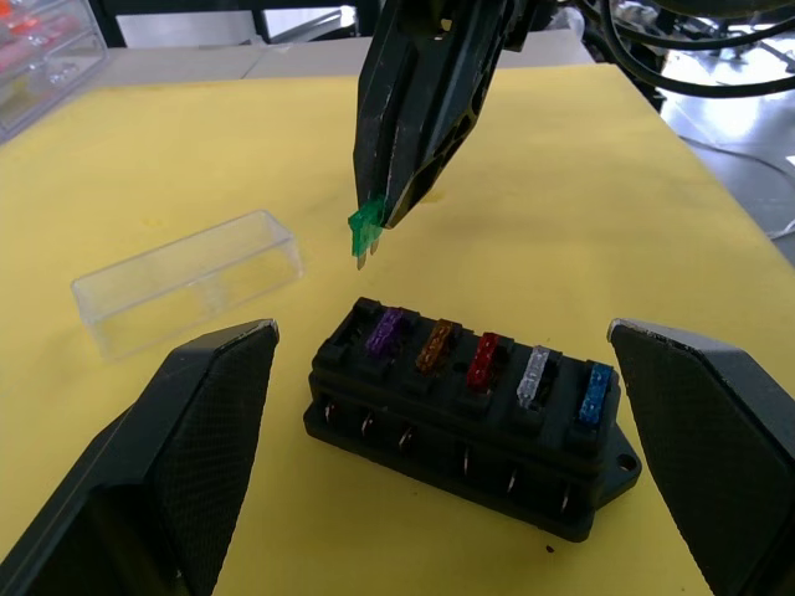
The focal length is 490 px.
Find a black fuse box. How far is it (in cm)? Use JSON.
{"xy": [442, 410], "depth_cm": 14.7}
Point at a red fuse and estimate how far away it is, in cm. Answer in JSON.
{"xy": [478, 375], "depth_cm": 14.8}
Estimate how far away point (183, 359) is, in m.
0.074
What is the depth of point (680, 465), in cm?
7.8
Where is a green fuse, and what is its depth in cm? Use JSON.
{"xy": [365, 222], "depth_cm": 13.9}
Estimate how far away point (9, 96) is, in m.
0.433
